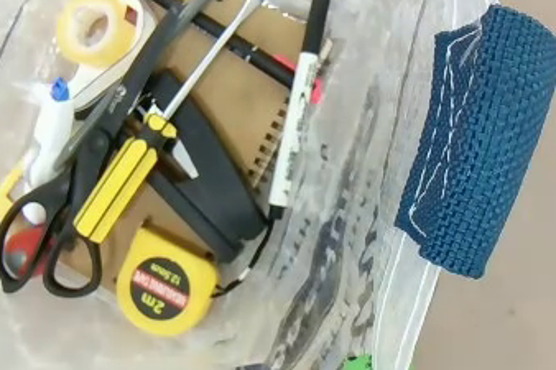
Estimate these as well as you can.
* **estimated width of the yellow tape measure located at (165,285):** 4.8 cm
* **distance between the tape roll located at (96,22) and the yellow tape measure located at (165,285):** 13.7 cm
